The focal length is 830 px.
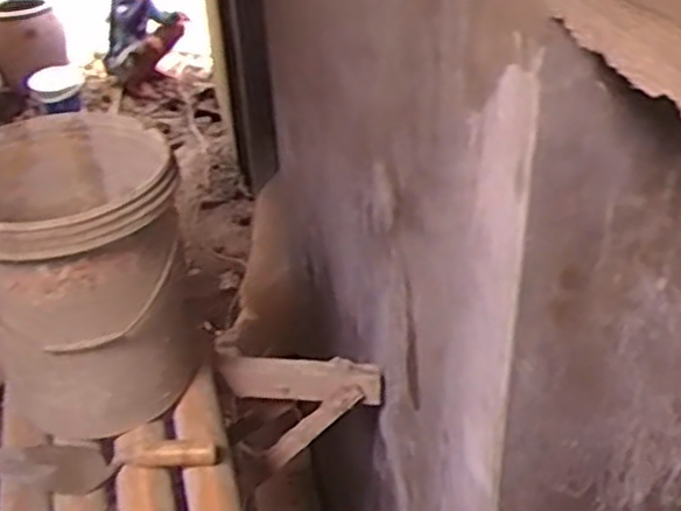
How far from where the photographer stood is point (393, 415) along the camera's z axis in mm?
1422

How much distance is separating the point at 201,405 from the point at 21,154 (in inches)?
18.32

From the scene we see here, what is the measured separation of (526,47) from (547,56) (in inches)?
1.28

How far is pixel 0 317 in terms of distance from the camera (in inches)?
43.12

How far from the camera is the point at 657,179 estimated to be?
708 mm

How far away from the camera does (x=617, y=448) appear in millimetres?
904

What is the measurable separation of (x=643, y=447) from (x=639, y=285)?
0.232m

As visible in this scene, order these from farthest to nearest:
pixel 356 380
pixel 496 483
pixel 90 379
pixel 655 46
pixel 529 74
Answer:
pixel 356 380 > pixel 90 379 > pixel 496 483 > pixel 529 74 > pixel 655 46

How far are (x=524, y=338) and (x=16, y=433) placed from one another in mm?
802

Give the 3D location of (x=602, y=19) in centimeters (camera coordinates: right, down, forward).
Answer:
(16.5, -14.9, 52.1)

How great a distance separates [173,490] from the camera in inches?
45.41

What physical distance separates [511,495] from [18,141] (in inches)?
33.50

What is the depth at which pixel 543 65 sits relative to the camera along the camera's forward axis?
617 millimetres

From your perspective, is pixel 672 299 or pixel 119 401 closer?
pixel 672 299

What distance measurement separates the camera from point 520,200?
0.701 meters

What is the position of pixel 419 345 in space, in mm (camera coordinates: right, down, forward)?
(110, 126, 1159)

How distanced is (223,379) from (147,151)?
417 mm

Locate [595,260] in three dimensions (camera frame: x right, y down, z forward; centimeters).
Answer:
(23.0, 0.5, 74.8)

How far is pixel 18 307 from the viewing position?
1062 millimetres

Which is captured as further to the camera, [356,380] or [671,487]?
[356,380]

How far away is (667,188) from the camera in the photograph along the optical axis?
717 millimetres

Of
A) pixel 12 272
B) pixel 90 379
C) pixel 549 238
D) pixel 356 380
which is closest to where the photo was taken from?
pixel 549 238

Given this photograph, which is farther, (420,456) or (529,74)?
(420,456)
